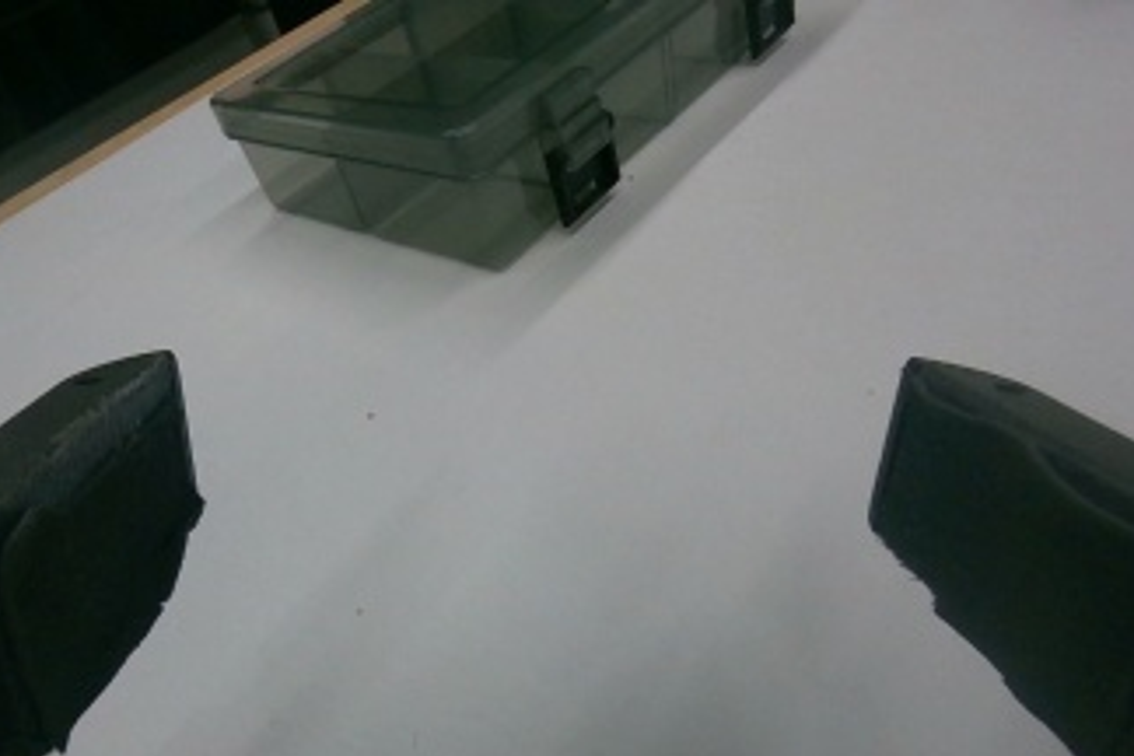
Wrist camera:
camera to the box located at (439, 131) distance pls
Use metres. approx. 0.204 metres
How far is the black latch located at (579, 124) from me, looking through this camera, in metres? approx. 0.220 metres
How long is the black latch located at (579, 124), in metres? approx. 0.038 metres
